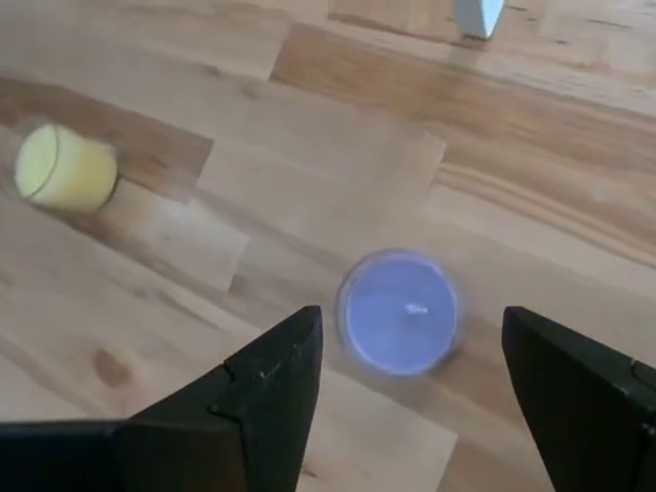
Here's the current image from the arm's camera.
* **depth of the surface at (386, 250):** 22cm.
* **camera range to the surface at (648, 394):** 6cm.
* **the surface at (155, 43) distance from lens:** 31cm.
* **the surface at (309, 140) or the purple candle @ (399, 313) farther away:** The surface at (309, 140).
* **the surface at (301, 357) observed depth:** 8cm.
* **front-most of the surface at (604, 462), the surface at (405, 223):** The surface at (604, 462).
